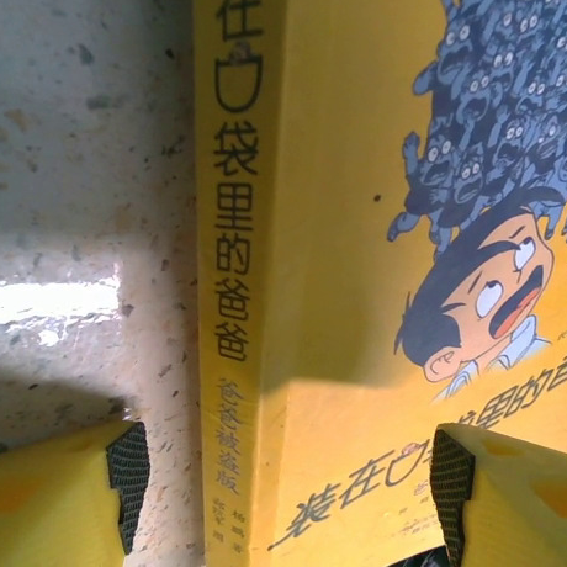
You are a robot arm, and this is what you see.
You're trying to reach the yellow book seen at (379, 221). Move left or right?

Going by the photo, right.

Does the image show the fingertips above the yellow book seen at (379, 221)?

No.

